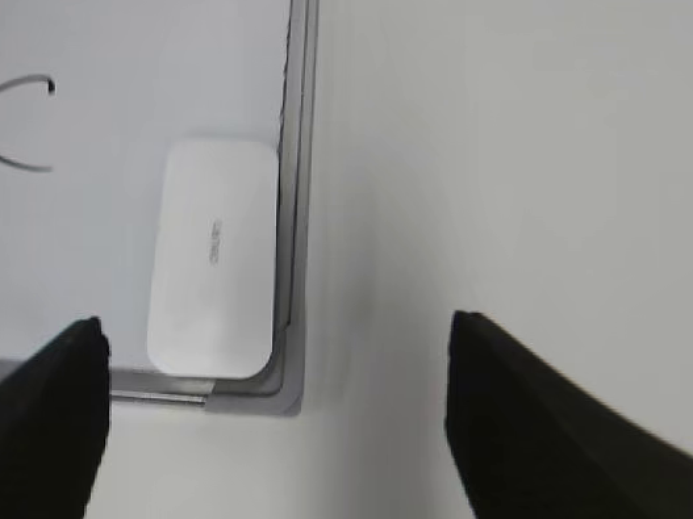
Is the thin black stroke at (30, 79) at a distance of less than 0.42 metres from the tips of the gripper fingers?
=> Yes.
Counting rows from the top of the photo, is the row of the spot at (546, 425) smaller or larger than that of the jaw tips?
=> Larger.
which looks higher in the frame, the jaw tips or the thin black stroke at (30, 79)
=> The thin black stroke at (30, 79).
